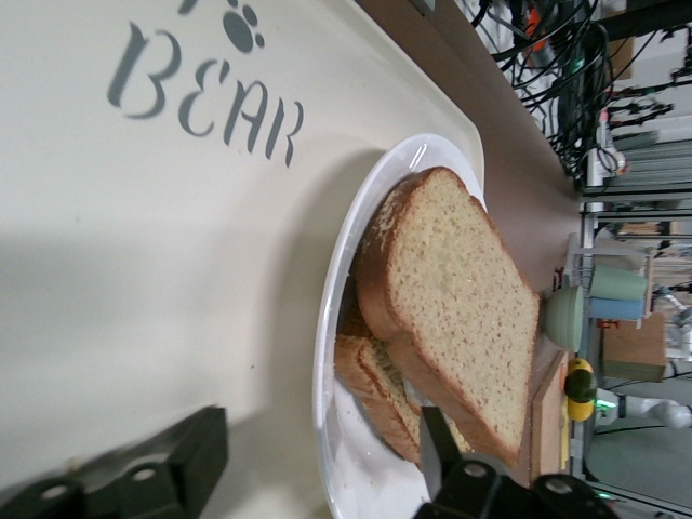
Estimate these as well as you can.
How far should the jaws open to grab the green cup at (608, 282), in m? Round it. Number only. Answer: 0.07
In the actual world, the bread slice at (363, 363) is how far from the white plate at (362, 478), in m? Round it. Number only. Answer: 0.06
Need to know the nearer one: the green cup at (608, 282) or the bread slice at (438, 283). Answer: bread slice
